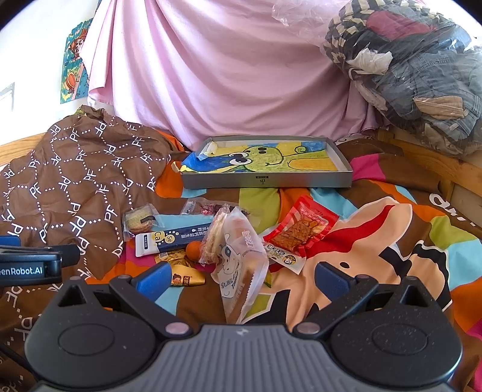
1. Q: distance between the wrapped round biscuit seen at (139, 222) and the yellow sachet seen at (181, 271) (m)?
Approx. 0.136 m
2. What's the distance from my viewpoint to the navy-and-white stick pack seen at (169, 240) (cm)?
Approx. 34.6 cm
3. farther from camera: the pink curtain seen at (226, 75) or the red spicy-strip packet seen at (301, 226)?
The pink curtain
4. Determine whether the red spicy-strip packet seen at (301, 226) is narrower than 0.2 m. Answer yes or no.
Yes
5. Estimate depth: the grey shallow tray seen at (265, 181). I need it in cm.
Approx. 43.0 cm
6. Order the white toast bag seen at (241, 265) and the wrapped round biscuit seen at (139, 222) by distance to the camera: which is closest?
The white toast bag
